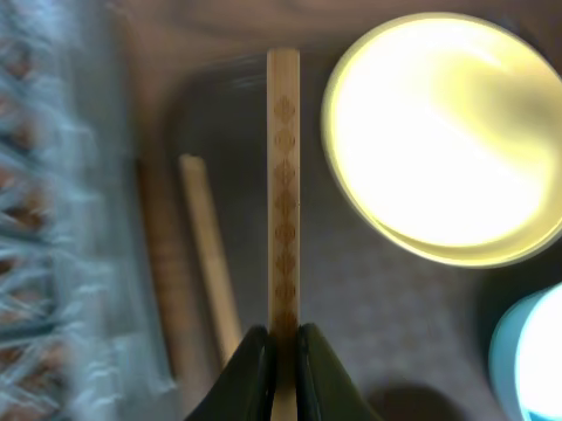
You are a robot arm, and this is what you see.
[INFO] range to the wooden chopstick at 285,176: 8.3 cm.
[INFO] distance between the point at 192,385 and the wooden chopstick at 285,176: 19.7 cm.
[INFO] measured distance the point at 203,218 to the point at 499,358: 20.9 cm.
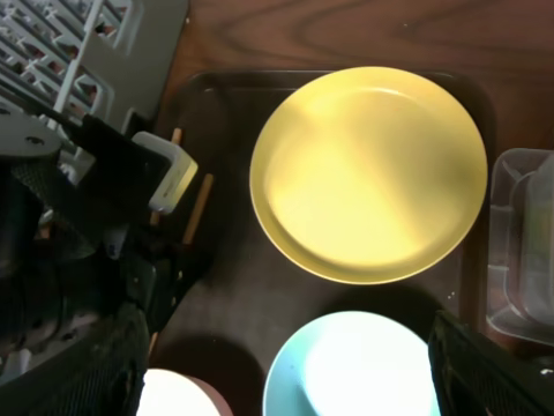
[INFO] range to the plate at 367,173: 31.3 cm.
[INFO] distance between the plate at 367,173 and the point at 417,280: 9.4 cm.
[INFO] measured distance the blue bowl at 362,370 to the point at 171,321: 16.3 cm.
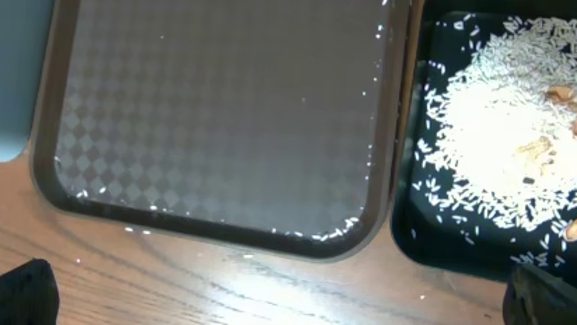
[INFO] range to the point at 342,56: 33.9 cm.
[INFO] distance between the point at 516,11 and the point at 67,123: 36.6 cm.
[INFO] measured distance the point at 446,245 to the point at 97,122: 29.4 cm.
